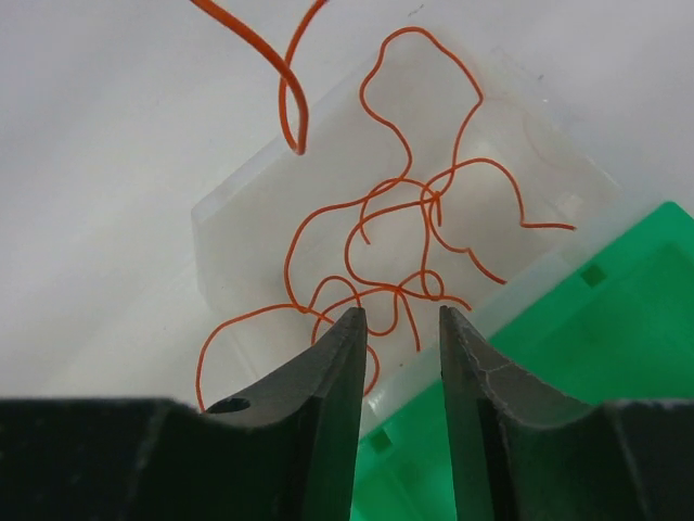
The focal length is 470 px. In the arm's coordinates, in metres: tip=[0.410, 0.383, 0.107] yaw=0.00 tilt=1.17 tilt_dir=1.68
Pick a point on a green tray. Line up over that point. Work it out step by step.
Green tray: pixel (662, 325)
Spot straight below the gripper: (447, 343)
Error right in the image ≈ 0.083 m
Error up in the image ≈ -0.003 m
Image right, in the arm's axes = (cos(yaw), sin(yaw)) = (cos(0.00), sin(0.00)) = (1.000, 0.000)
Image up, in the arm's axes = (-sin(yaw), cos(yaw)) = (0.000, 1.000)
Move = error right × image right + error up × image up = 0.083 × (1.000, 0.000) + (-0.003) × (0.000, 1.000) = (0.083, -0.003) m
Target = tip + move = (0.410, 0.383) + (0.083, -0.003) = (0.493, 0.380) m
Length of the move = √(0.083² + (-0.003)²) = 0.083 m
Lined up before the move (within 0.02 m)? 0.083 ≥ 0.02, so no
